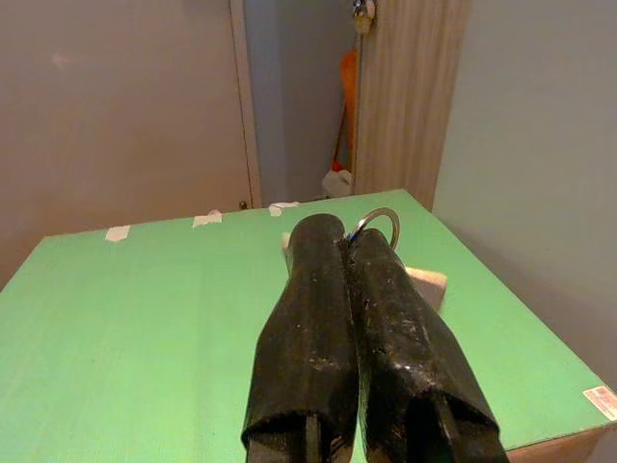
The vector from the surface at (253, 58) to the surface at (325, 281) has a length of 115.1 cm.
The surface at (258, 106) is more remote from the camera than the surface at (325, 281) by 110.0 cm.
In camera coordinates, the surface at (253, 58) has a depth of 109.9 cm.
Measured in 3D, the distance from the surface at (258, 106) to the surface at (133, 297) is 83.2 cm.
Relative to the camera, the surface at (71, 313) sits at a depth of 45.1 cm.
